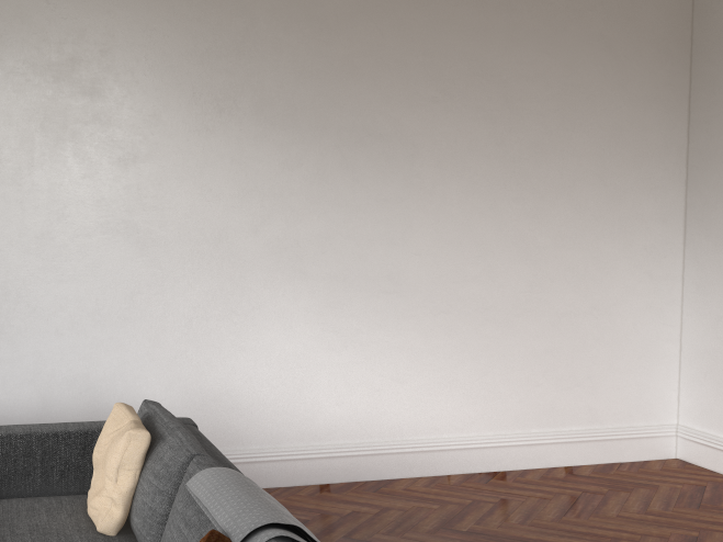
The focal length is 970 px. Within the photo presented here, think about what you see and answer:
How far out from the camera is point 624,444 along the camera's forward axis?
22.6 feet

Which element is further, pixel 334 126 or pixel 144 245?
pixel 334 126

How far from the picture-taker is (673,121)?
690 cm

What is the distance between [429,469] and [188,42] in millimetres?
3073

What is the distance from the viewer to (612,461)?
22.5 feet

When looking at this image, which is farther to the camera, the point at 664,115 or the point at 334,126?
the point at 664,115

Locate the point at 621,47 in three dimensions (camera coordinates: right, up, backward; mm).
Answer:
(1776, 1528, -6716)

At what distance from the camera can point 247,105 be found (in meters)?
5.77

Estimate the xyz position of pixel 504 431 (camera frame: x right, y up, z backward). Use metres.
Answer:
(0.95, -1.07, -6.54)

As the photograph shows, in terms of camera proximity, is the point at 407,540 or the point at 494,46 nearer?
the point at 407,540

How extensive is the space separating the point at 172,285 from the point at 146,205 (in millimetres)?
492

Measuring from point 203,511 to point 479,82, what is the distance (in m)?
4.04

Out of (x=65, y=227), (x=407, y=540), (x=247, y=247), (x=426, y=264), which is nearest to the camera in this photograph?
(x=407, y=540)

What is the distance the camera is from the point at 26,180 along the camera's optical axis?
17.5 ft

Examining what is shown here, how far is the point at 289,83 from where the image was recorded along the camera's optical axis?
5856 mm

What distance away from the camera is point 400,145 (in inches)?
242

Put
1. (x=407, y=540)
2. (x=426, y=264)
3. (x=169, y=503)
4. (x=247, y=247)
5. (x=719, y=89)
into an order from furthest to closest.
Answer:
(x=719, y=89) → (x=426, y=264) → (x=247, y=247) → (x=407, y=540) → (x=169, y=503)

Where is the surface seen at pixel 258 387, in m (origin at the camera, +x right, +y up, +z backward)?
(-0.63, -0.71, -5.89)

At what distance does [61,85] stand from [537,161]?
308 cm

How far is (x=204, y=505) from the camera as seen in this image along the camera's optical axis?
2995 mm

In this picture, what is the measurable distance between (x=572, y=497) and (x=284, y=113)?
2892 mm

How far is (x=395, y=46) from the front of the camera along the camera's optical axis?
6.10 m

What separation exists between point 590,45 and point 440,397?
8.46ft
